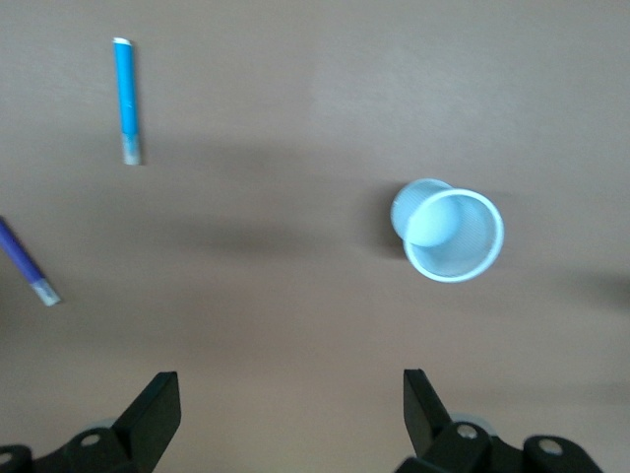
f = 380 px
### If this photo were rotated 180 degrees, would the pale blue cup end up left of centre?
yes

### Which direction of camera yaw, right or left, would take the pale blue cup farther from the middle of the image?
left

